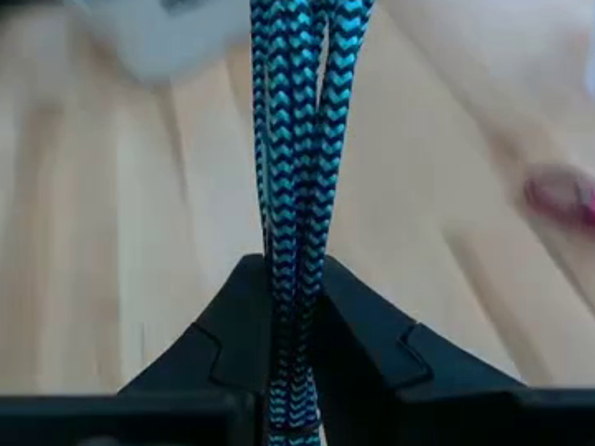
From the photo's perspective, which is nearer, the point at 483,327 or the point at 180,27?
the point at 483,327

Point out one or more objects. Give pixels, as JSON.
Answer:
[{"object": "blue braided cable", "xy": [303, 96]}]

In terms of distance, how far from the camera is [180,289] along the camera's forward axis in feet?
0.968

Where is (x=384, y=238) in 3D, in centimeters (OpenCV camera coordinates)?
(4.6, 0.8, 30.1)

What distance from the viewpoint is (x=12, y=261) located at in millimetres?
321

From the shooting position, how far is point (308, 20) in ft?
0.276

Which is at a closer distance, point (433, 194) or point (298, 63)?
point (298, 63)

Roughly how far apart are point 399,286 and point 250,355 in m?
0.221

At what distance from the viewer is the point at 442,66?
386mm

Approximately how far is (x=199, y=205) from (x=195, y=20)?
15.7 cm

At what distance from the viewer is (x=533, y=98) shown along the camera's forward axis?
0.355 m

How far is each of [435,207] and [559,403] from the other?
27.5 centimetres

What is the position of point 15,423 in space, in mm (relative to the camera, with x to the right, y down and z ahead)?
(-18, 13, 34)

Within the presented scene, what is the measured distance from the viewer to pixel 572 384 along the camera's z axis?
0.243m

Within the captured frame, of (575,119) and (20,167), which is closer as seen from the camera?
(575,119)

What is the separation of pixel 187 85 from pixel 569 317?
0.299m

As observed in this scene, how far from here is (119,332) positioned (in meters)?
0.282

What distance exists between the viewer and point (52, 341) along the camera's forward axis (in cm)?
28.4
